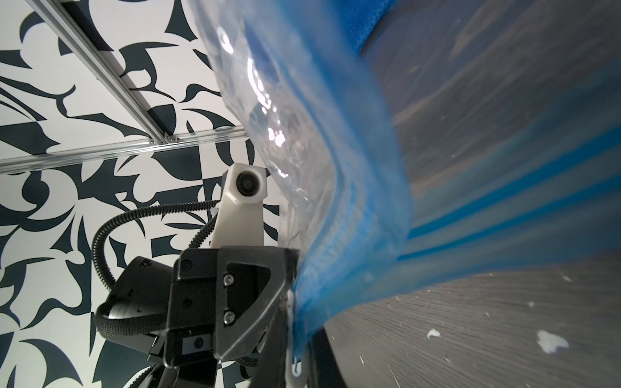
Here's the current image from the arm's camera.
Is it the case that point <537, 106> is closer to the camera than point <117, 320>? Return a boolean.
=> True
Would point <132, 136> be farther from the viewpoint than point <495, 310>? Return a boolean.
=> True
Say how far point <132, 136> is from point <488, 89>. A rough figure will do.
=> I get 91 centimetres.
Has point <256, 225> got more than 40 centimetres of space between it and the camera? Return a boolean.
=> False
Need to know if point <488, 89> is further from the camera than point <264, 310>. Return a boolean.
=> False
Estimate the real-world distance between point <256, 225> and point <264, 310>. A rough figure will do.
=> Best guess: 9 centimetres.
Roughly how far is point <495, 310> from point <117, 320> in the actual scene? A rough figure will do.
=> Straight line: 26 centimetres.
